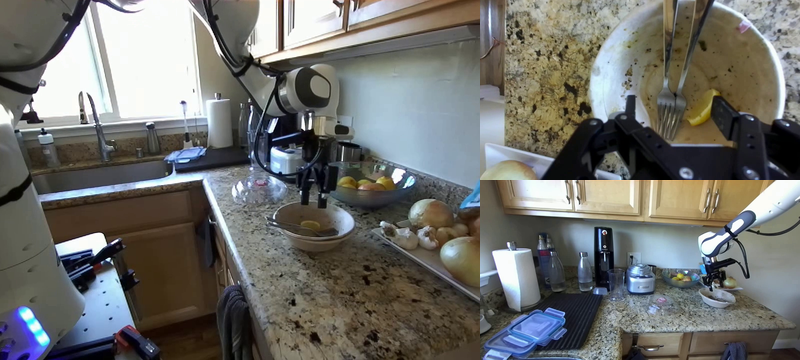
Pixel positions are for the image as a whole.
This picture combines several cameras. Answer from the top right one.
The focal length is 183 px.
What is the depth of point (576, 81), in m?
0.307
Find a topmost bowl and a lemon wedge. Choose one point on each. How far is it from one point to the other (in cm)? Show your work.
Topmost bowl: pixel (744, 75), depth ~ 20.5 cm
Lemon wedge: pixel (702, 111), depth ~ 23.7 cm
Offset in the image plane ~ 5.7 cm
Depth offset = 23.7 - 20.5 = 3.2 cm
Total distance = sqrt(offset in the image plane**2 + depth offset**2) = sqrt(5.7**2 + 3.2**2) = 6.5 cm
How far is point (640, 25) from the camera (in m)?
0.199
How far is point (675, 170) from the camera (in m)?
0.069
